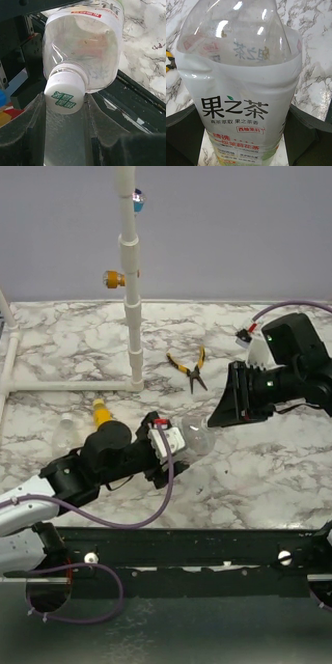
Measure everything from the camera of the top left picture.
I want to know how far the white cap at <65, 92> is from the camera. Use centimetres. It's about 13.8 cm away.
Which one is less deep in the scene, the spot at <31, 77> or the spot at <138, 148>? Should be the spot at <138, 148>.
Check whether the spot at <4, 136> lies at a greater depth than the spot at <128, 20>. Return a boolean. false
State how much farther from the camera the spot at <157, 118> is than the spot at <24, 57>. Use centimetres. The gap is 18.7 cm.
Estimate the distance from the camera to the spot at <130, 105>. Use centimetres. It's 46.2 cm away.
